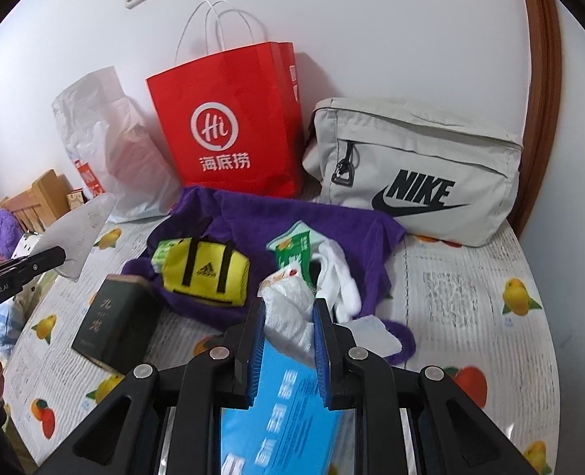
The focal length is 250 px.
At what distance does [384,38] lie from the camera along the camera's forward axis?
306mm

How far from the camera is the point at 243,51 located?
273 millimetres

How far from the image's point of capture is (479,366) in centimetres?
18.8

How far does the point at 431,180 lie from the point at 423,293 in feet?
0.483

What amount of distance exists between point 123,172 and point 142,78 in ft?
0.801

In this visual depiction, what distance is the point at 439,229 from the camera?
31.7cm

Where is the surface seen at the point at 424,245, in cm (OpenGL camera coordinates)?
(19.2, -1.1, -33.1)

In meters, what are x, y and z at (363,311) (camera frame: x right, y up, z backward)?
(0.071, -0.073, -0.234)

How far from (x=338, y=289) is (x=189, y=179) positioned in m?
0.352

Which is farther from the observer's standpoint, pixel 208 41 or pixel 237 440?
pixel 208 41

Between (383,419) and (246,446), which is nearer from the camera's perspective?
(383,419)

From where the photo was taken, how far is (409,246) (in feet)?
1.091

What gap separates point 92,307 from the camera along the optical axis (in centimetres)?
23.2

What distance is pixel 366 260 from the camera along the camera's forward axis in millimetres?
296

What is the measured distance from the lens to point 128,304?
23.6 cm

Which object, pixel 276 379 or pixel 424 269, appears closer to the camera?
pixel 276 379

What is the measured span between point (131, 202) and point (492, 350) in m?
0.615

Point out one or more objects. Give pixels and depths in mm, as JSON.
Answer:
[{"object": "dark box", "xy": [116, 322], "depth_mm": 215}, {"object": "bed", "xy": [468, 290], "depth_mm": 262}, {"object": "white glove", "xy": [341, 273], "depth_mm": 259}, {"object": "grey Nike bag", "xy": [414, 167], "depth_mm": 295}, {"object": "crumpled white cloth", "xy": [289, 310], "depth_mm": 100}, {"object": "purple towel", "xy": [275, 216], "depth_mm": 393}]
